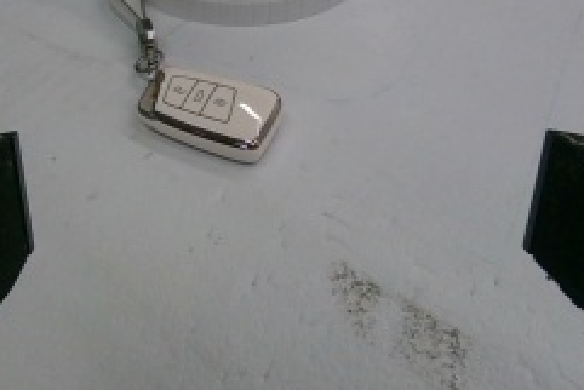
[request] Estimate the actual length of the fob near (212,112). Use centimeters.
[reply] Approximately 6.4 centimeters
